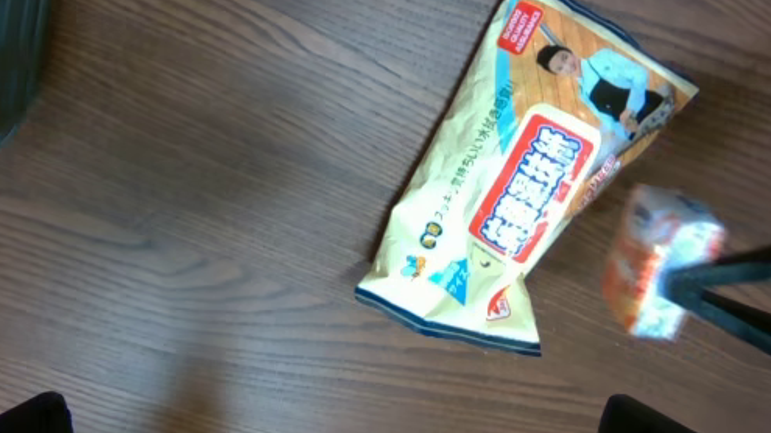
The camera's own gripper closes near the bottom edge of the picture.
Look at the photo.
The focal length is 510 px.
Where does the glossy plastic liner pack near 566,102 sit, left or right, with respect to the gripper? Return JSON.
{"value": "right"}
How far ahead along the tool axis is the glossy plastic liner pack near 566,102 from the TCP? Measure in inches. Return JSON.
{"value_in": 9.4}
